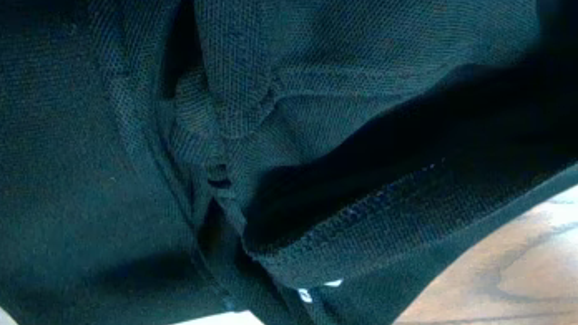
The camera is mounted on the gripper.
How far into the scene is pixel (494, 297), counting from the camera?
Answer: Approx. 0.292 m.
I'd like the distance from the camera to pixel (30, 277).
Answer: Approx. 0.163 m.
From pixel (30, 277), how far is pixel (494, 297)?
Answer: Approx. 0.235 m.
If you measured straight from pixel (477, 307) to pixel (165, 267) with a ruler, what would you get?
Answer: Approx. 0.192 m.
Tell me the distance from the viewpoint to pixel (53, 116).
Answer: Approx. 0.139 m.
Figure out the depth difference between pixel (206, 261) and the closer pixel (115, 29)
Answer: Approx. 0.043 m.
